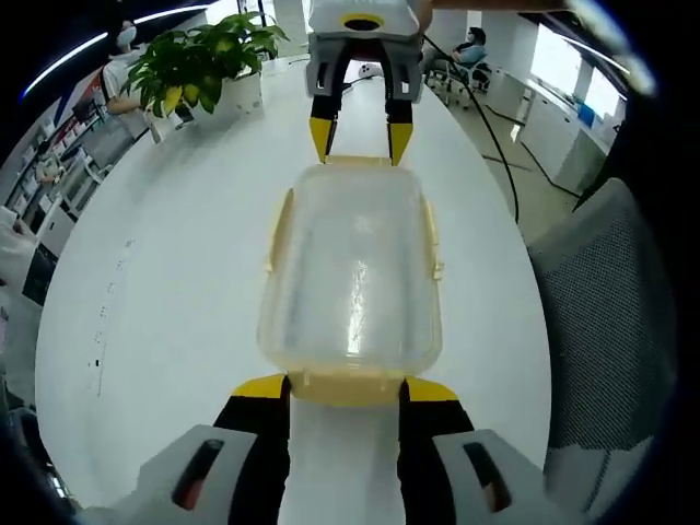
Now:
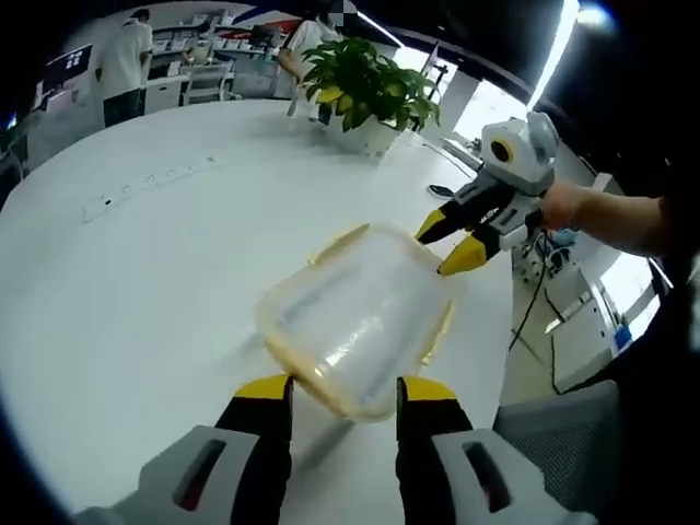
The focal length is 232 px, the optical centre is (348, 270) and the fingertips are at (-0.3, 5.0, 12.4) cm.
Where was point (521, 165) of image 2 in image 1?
[397, 24]
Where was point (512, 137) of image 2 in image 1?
[367, 5]
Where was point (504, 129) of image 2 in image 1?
[352, 2]
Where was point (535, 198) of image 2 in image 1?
[416, 44]
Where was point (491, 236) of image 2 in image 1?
[406, 110]
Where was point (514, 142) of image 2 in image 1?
[374, 9]
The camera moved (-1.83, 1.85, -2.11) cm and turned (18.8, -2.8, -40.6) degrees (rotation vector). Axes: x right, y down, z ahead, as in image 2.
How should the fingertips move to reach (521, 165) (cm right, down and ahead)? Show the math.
Match in image 1: (397, 24)
Lens distortion: too large to triangulate
Depth by eye ~ 15.7 cm
Right of the camera ~ 16.4 cm
Down from the camera ~ -9.9 cm
Offset = (right, down, depth) - fingertips = (16.4, -9.9, 15.7) - (-0.3, 5.0, 12.4) = (16.7, -14.9, 3.3) cm
Between the fingers? no
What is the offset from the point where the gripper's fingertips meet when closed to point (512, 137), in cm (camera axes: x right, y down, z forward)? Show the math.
Match in image 1: (367, 5)
Lens distortion: too large to triangulate
Depth by eye ~ 14.6 cm
Right of the camera ~ 15.1 cm
Down from the camera ~ -12.3 cm
Offset = (right, down, depth) - fingertips = (15.1, -12.3, 14.6) - (-0.3, 5.0, 12.4) = (15.4, -17.3, 2.2) cm
Between the fingers? no
